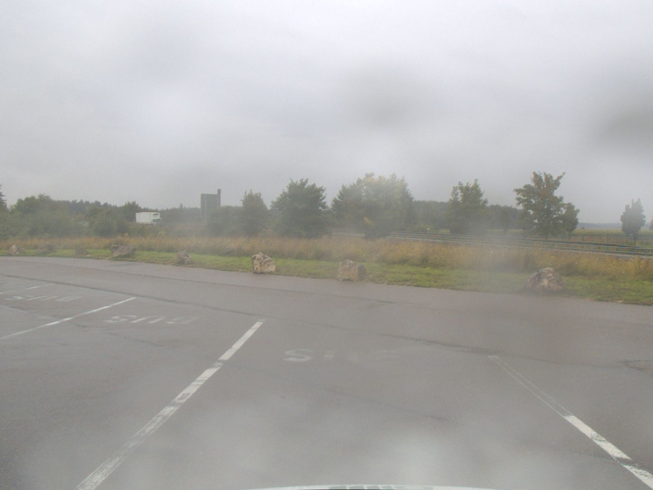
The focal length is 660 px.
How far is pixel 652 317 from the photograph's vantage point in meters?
11.9

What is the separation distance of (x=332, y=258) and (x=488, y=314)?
41.6 feet

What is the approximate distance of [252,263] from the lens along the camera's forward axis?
2617 centimetres

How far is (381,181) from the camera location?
55.8 metres

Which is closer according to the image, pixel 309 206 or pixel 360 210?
pixel 360 210

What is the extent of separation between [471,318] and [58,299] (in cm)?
985

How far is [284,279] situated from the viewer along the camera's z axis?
68.0 ft

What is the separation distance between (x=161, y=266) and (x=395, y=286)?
43.4ft

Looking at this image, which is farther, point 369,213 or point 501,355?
point 369,213

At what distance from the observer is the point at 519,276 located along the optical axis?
18.3 meters

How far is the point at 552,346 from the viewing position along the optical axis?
9.32 m

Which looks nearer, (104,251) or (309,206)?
(104,251)

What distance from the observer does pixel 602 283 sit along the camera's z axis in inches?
642

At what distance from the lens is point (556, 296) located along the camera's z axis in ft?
50.3

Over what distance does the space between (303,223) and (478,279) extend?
190ft

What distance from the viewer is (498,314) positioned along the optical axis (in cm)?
1268

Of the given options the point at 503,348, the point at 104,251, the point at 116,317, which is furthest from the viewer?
the point at 104,251

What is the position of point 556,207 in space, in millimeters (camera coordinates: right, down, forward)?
(23388, -3663, 66302)

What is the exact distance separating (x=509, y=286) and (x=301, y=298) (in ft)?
17.7

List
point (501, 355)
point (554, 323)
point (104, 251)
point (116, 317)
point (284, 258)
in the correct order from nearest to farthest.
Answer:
point (501, 355), point (554, 323), point (116, 317), point (284, 258), point (104, 251)

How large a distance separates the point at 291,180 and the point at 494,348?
6897 centimetres

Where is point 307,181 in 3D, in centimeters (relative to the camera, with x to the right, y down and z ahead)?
(-218, -720, 7799)

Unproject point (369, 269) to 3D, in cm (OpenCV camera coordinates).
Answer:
(144, 78, 2171)
